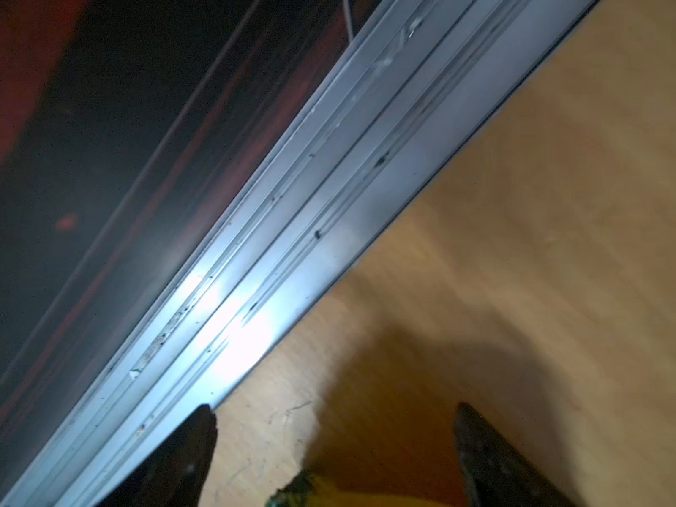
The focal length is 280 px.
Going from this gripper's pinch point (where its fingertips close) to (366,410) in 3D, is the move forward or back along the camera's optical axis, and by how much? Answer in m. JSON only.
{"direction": "forward", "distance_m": 0.053}

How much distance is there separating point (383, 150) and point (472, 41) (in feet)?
0.207

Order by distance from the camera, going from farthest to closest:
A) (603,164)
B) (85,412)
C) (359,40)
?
1. (85,412)
2. (359,40)
3. (603,164)

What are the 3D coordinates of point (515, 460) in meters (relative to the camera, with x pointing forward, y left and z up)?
(0.072, -0.043, -0.047)

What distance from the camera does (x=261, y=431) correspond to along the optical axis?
0.156 m

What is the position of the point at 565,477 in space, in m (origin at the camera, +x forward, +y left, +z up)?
(0.142, -0.108, -0.100)

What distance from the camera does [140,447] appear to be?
0.176 metres

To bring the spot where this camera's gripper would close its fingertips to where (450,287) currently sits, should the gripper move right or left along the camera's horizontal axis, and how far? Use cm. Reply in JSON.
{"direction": "right", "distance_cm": 5.8}

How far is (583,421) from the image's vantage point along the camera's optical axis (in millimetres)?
138

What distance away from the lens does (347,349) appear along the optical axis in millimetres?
147

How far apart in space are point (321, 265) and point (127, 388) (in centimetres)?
15.2

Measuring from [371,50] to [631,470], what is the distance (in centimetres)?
22.8

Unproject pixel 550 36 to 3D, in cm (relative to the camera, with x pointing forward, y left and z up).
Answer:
(13.4, -9.6, 9.2)

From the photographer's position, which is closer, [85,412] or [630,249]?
[630,249]

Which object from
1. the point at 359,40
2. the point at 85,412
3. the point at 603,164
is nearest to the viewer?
the point at 603,164

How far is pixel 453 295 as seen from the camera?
5.46 inches

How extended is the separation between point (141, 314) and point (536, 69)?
241 mm

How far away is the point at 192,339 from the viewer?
0.168 m

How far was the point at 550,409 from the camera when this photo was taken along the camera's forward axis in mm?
139

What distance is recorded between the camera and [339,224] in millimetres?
154

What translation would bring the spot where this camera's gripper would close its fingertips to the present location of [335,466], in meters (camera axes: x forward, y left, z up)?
(0.058, -0.004, -0.057)

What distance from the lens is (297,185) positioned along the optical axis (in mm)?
162

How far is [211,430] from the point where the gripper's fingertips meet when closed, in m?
0.059

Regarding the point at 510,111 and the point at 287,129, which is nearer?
the point at 510,111

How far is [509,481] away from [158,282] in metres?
0.180

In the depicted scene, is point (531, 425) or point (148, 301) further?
point (148, 301)

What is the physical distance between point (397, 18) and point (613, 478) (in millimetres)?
234
